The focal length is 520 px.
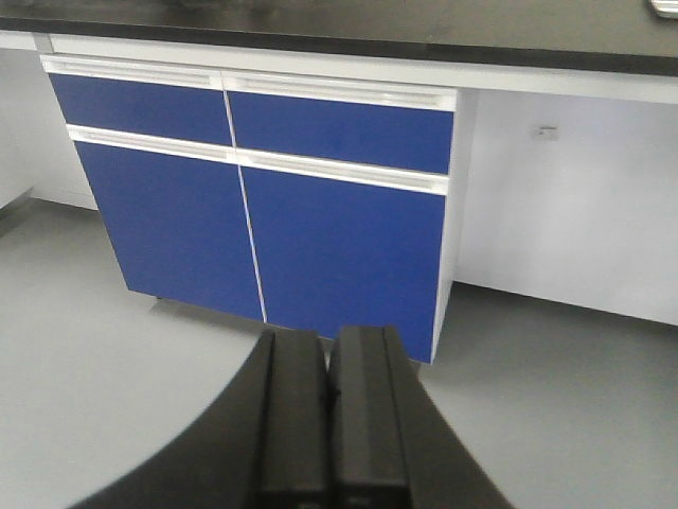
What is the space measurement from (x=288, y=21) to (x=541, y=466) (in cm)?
92.9

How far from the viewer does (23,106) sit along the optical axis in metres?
1.584

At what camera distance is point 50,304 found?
140.9 centimetres

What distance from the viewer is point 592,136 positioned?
1.052 m

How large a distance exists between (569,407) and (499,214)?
0.439 metres

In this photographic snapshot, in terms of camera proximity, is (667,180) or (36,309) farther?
(36,309)

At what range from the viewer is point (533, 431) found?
106.8cm

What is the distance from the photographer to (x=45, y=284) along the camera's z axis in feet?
4.842

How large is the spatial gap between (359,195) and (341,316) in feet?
1.043

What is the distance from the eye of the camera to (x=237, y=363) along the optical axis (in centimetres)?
123.3

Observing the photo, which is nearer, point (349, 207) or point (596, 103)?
point (349, 207)

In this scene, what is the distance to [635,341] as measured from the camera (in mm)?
1225

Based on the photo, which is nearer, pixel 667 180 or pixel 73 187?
pixel 667 180

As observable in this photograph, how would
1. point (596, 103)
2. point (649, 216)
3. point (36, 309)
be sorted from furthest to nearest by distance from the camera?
1. point (36, 309)
2. point (649, 216)
3. point (596, 103)

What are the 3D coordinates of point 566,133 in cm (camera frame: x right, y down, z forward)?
(48.4, -20.1, 106.5)

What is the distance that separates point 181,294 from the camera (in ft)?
4.090

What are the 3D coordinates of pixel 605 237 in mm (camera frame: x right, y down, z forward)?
(620, 11, 1173)

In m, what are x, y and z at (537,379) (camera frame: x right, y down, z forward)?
(0.466, 0.326, 1.166)

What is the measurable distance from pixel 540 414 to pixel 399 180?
0.614 meters

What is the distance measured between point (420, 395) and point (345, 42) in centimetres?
71.9

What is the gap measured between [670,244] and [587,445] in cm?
46.7

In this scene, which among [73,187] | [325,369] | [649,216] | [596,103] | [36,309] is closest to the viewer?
[325,369]

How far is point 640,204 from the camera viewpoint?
1103 mm
